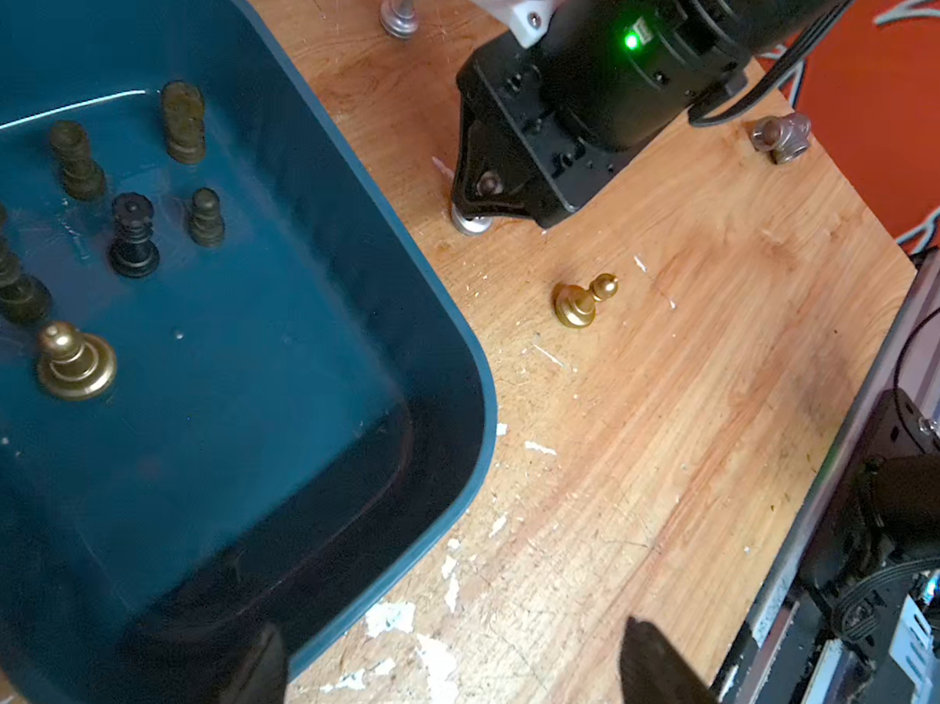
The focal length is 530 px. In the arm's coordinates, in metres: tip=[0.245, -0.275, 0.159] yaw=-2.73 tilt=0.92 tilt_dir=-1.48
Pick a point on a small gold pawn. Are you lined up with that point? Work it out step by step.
Small gold pawn: pixel (79, 365)
Going straight down, the gripper lands at: (350, 619)
Error right in the picture: about -0.095 m
Error up in the picture: about 0.079 m
Picture right, in the arm's axes = (cos(yaw), sin(yaw)) = (cos(-2.73), sin(-2.73)) = (-0.916, -0.400)
Picture up, in the arm's axes = (-sin(yaw), cos(yaw)) = (0.400, -0.916)
Move = error right * picture right + error up * picture up = -0.095 * (-0.916, -0.400) + 0.079 * (0.400, -0.916) = (0.119, -0.034) m
New position = tip + move = (0.245, -0.275) + (0.119, -0.034) = (0.364, -0.309) m
Length of the move = sqrt(0.119^2 + (-0.034)^2) = 0.124 m
Lined up (within 0.02 m)? 0.124 >= 0.02, so no
